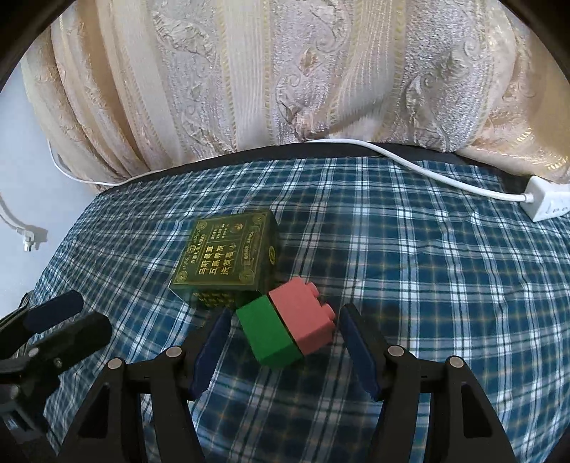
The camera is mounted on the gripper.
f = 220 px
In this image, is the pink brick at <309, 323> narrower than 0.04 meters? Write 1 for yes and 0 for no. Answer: 1
